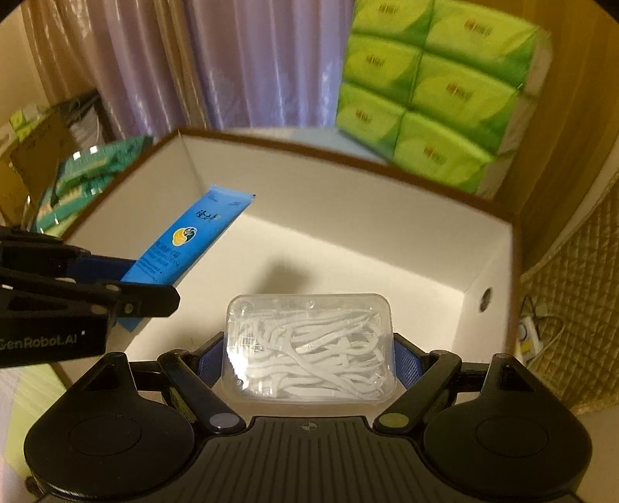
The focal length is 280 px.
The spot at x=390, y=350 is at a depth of 11.5cm.
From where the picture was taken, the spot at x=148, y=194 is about 26.5cm away.
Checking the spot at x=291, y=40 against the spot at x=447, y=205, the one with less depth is the spot at x=447, y=205.
